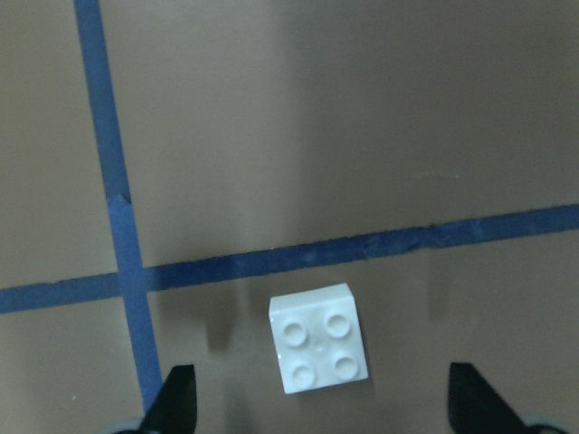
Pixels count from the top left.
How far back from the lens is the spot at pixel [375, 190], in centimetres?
It's roughly 16.8cm from the lens.
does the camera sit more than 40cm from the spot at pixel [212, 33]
no
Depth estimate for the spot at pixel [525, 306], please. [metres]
Looks like 0.172m.
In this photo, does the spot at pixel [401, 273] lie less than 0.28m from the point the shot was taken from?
yes
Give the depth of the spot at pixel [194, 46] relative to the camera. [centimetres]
16.3cm from the camera.
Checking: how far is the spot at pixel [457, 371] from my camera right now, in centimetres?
Roughly 13.8cm.
